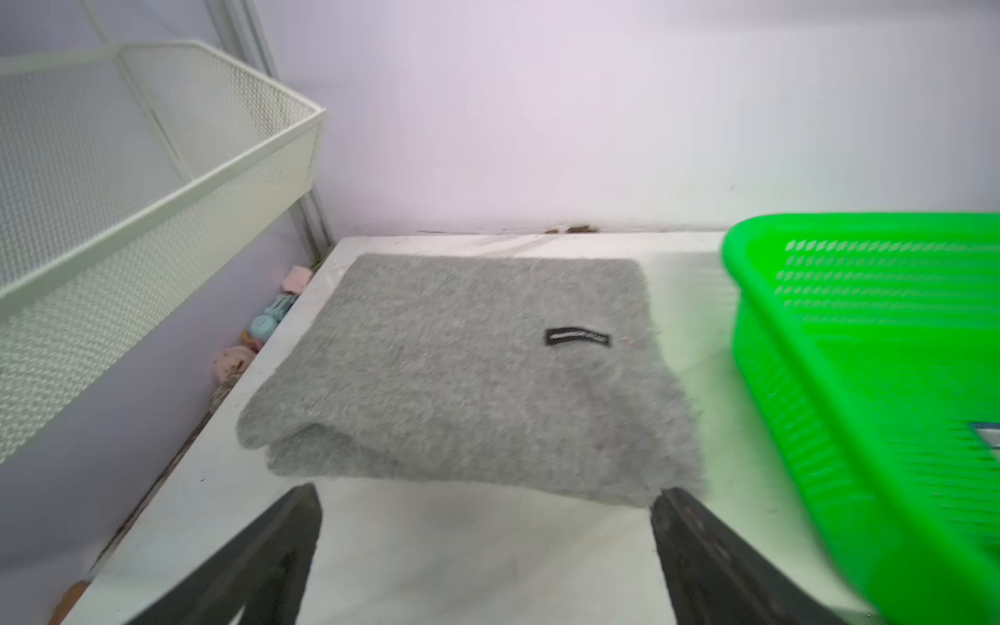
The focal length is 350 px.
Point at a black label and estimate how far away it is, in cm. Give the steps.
Location: (557, 335)
Edge pixels: (545, 335), (610, 337)
Apparent size = sqrt((610 - 545)**2 + (337 - 335)**2) = 65 px
Physical size ~ 5.5 cm
Distance from the camera = focal length * physical size / apparent size = 350 * 5.5 / 65 = 29.6 cm
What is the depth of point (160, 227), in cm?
15.2
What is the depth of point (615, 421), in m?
0.25
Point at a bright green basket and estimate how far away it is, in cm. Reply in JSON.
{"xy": [866, 341], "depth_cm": 29.5}
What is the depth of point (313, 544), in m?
0.09
